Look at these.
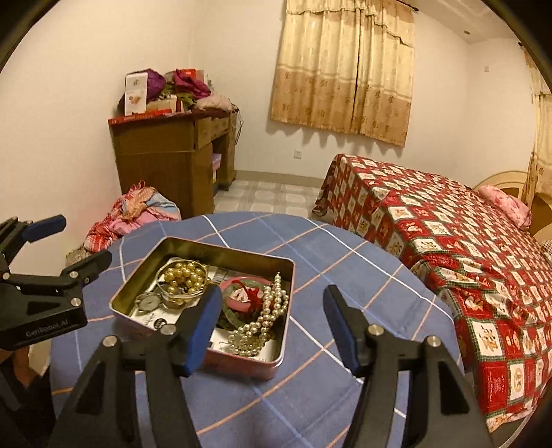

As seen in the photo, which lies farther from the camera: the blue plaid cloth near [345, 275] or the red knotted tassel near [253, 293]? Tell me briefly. My answer is the blue plaid cloth.
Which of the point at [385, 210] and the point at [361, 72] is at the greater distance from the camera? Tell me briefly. The point at [361, 72] is the farther one.
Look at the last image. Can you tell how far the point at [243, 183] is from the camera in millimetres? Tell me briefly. That's 2272 millimetres.
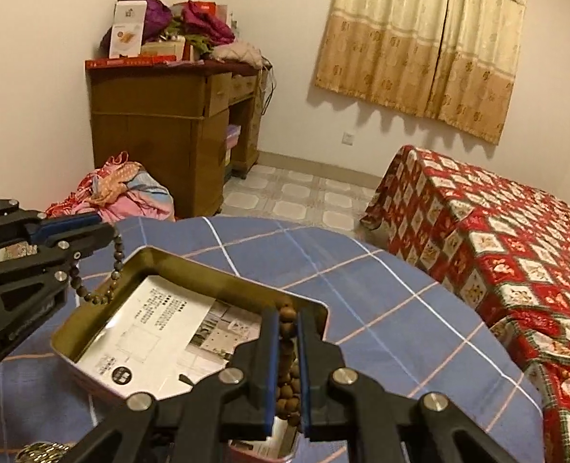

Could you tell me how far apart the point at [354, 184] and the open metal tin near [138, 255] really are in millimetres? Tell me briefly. Roughly 2207 millimetres in a straight line.
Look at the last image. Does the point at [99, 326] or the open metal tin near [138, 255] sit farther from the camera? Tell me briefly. The farther one is the open metal tin near [138, 255].
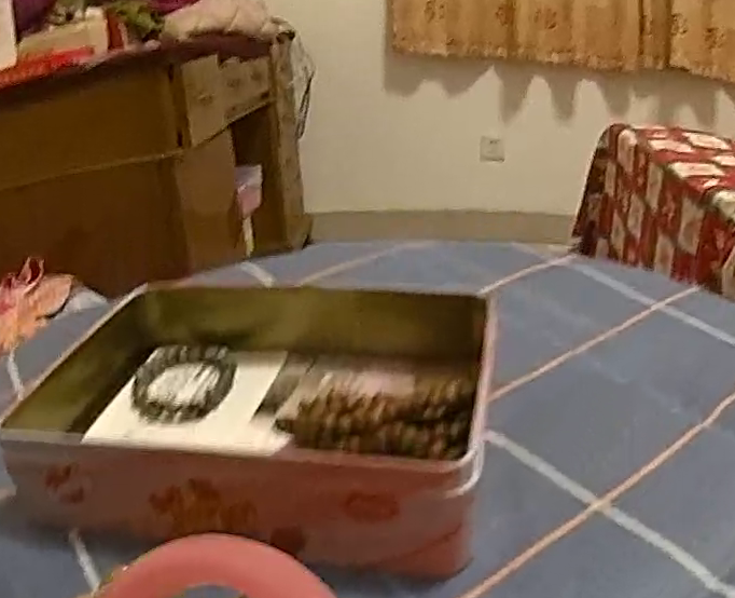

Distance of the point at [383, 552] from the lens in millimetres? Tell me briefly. I'd say 220 millimetres.
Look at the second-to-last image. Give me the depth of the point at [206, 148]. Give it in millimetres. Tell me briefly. Looks like 1206 millimetres.
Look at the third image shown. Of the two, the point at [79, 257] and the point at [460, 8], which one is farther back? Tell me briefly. My answer is the point at [460, 8].
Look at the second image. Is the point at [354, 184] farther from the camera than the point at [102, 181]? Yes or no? yes
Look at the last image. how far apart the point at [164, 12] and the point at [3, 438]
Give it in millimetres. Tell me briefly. My estimate is 1563 millimetres.
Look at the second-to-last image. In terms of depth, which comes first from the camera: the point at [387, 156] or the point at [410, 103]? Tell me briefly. The point at [410, 103] is the nearer one.
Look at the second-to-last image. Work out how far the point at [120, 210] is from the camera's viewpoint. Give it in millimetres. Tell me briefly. About 1018 millimetres from the camera.
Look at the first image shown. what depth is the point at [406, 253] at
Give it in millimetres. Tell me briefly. Roughly 487 millimetres from the viewpoint.
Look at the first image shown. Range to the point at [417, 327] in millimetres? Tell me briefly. The depth is 230 millimetres.
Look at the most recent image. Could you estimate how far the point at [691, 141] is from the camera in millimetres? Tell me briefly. That's 1209 millimetres.
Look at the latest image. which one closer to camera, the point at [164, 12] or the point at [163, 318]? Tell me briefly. The point at [163, 318] is closer.
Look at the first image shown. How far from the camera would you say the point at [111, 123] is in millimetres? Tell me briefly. I'd estimate 884 millimetres.
